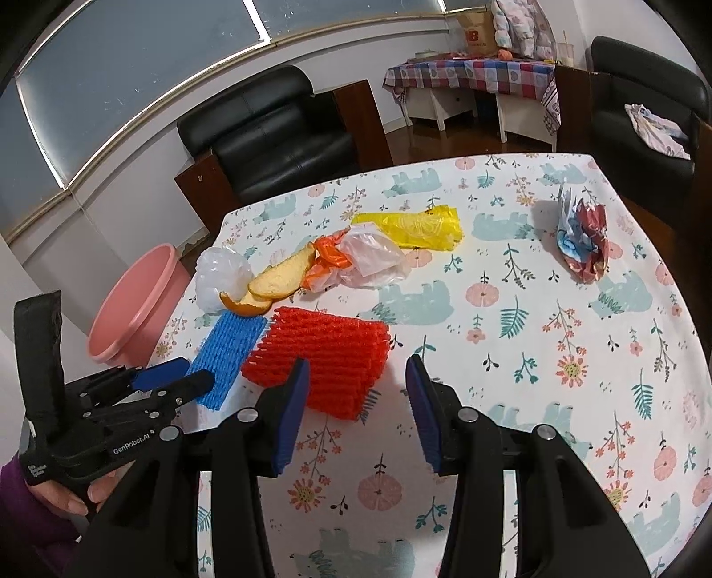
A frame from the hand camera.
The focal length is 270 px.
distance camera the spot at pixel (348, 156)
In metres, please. Roughly 1.093 m.
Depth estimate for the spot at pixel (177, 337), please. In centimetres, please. Roughly 24.8 cm.
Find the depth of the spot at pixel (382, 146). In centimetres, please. Roughly 115.4 cm.
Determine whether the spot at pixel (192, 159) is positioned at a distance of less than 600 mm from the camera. No.
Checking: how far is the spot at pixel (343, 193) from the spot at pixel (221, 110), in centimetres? Roughly 142.2 cm.
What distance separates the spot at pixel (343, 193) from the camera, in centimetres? Roughly 31.3 cm.
